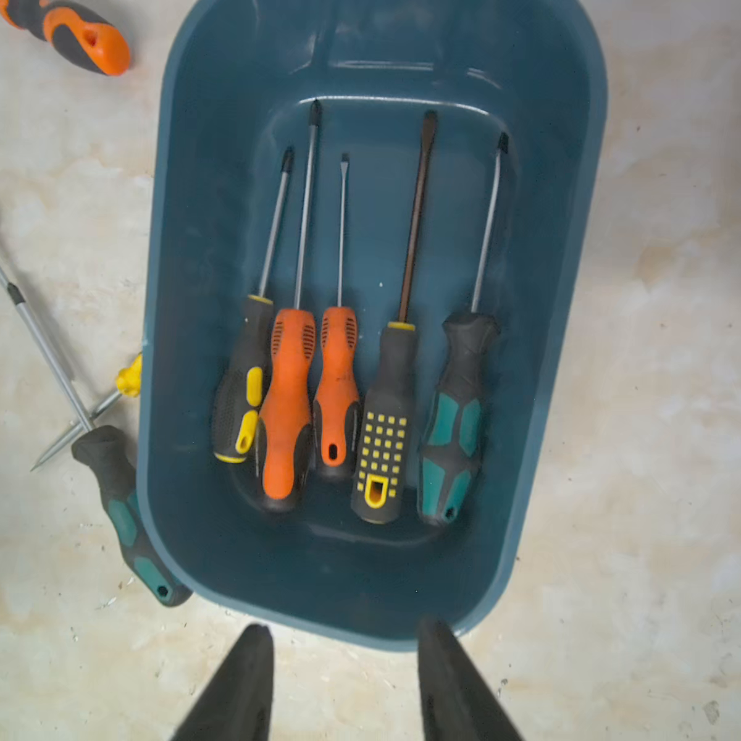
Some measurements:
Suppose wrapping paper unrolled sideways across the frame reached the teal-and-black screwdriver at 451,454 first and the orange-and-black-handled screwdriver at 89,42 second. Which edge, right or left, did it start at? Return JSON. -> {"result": "right"}
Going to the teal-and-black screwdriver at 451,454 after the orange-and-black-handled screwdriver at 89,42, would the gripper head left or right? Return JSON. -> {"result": "right"}
